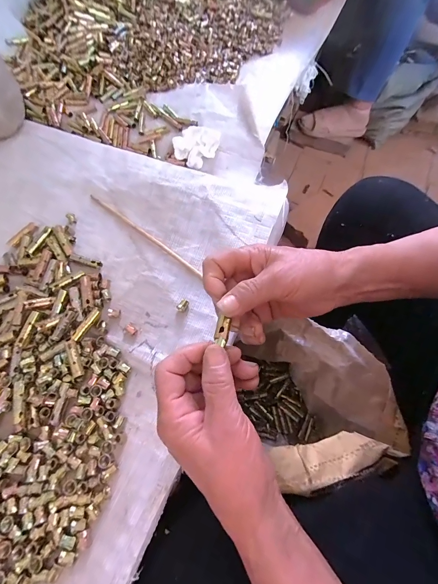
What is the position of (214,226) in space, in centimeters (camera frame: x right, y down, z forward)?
(-0.6, -8.2, 35.1)

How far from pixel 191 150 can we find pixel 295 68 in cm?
26.5

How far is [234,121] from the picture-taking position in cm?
44.0

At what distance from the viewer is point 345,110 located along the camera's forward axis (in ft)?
3.253

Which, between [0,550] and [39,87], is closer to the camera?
[0,550]

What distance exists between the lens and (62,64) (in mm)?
496

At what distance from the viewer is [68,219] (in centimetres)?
37.9

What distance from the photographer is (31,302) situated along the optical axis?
31.7cm

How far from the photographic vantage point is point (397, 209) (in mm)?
407

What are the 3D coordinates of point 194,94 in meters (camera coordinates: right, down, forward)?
(-0.042, -0.328, 0.467)

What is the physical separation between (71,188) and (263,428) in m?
0.489

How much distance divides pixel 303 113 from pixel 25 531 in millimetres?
1260

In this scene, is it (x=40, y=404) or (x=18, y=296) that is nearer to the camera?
(x=40, y=404)

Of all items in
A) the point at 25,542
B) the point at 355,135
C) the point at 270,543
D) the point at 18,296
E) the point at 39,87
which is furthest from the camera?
the point at 355,135

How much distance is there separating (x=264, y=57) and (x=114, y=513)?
0.719 metres

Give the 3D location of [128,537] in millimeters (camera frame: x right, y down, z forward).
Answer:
(-79, 214, 246)

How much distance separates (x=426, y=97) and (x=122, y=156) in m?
1.321

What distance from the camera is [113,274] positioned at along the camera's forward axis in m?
0.355

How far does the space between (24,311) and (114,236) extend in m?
0.136

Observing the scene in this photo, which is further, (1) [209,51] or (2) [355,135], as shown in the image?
(2) [355,135]

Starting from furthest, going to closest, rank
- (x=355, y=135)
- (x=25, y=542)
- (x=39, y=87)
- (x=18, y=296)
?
(x=355, y=135) → (x=39, y=87) → (x=18, y=296) → (x=25, y=542)

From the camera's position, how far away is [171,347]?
31.4 centimetres

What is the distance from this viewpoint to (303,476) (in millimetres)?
310
